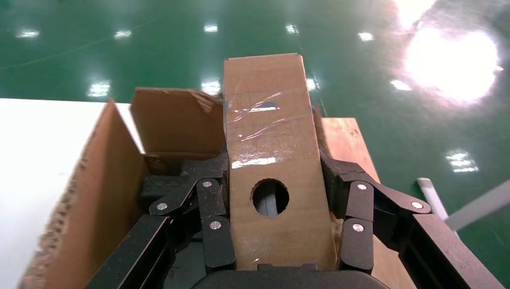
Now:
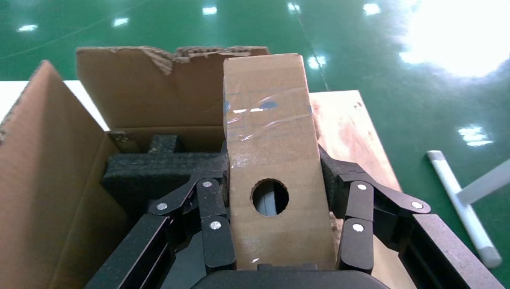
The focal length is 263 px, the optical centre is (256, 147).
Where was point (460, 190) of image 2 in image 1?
[447, 217]
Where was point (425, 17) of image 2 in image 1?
[417, 52]
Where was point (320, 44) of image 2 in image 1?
[319, 72]
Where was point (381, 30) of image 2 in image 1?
[376, 61]
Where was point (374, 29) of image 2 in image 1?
[370, 60]
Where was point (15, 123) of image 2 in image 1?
[92, 152]
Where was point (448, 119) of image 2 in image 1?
[436, 149]
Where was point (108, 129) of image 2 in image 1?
[144, 152]
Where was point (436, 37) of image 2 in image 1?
[427, 71]
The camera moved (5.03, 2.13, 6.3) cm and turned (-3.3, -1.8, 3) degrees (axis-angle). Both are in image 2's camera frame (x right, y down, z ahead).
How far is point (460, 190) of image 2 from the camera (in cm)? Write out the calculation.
Match in image 1: (447, 217)
Lens distortion: small
With the camera's turn undone = (447, 217) rotated by (3.3, 1.8, -3) degrees = (460, 192)
Shift in y = 192 - 190 = 2 px, too small to triangulate
Depth ≈ 126.0 cm
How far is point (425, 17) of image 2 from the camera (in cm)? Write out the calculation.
Match in image 1: (417, 52)
Lens distortion: small
With the camera's turn undone = (417, 52) rotated by (3.3, 1.8, -3) degrees = (427, 23)
Shift in y = 23 - 17 = 6 px, too small to triangulate
Depth ≈ 199.7 cm
